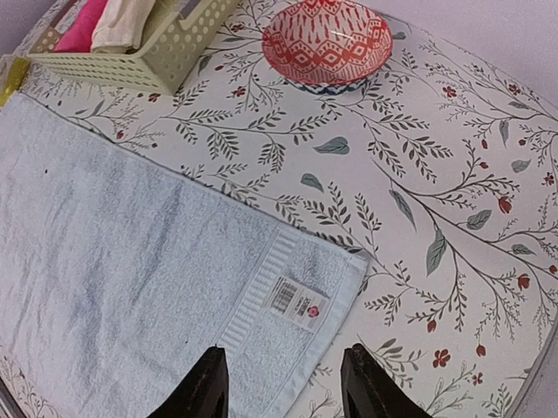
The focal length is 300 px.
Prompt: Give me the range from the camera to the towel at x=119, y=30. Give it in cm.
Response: 31 centimeters from the camera.

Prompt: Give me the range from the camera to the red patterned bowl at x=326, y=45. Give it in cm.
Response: 28 centimeters from the camera.

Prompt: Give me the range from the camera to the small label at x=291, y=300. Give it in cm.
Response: 23 centimeters from the camera.

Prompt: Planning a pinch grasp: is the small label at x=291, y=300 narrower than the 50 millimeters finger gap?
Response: yes

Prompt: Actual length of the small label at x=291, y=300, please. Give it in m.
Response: I'd put the small label at x=291, y=300 at 0.05 meters.

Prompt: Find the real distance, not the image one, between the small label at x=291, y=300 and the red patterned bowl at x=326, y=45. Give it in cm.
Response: Roughly 25 centimeters.

